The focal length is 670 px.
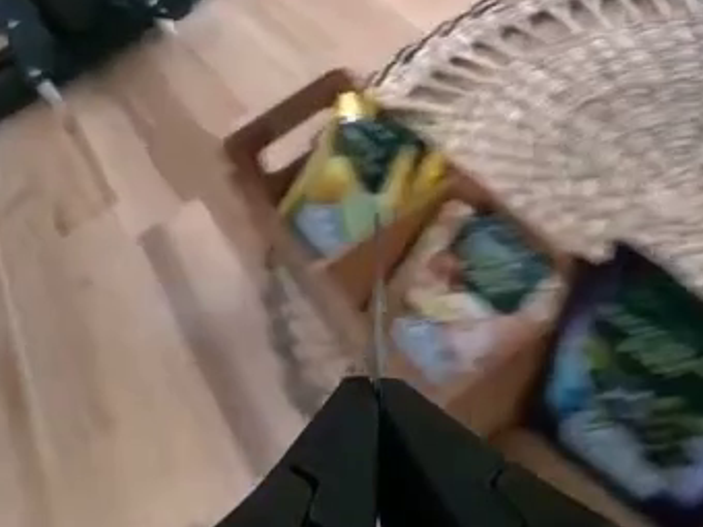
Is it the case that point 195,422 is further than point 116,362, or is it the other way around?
point 116,362

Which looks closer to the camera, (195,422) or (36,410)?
(195,422)

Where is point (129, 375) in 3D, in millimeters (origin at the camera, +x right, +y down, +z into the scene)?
(-111, 56, 328)

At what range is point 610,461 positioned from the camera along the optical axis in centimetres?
20.3

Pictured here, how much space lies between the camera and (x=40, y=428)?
0.32 m

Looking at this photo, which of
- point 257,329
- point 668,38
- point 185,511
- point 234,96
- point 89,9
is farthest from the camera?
point 89,9

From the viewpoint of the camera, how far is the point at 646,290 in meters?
0.20

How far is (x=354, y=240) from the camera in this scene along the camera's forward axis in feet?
0.93

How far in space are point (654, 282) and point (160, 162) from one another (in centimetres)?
32.4

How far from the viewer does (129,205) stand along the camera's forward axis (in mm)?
412

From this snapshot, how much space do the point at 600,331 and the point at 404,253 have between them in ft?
0.30

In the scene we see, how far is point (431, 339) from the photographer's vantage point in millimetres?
256

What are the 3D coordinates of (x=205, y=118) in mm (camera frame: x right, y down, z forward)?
(-97, -96, 446)

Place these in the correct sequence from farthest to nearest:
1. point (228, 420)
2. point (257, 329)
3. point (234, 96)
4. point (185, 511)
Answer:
point (234, 96)
point (257, 329)
point (228, 420)
point (185, 511)

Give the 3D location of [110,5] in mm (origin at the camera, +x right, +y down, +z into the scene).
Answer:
(-191, -205, 529)

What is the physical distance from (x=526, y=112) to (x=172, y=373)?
0.731 feet

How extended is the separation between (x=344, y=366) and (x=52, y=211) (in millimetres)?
252

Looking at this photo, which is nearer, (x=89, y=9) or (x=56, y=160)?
(x=56, y=160)

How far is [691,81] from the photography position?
1.100 ft

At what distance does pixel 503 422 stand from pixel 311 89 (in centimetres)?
17.0

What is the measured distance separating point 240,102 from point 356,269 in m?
0.22

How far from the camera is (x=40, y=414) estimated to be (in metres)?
0.33

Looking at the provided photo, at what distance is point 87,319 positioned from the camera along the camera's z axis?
0.36 metres
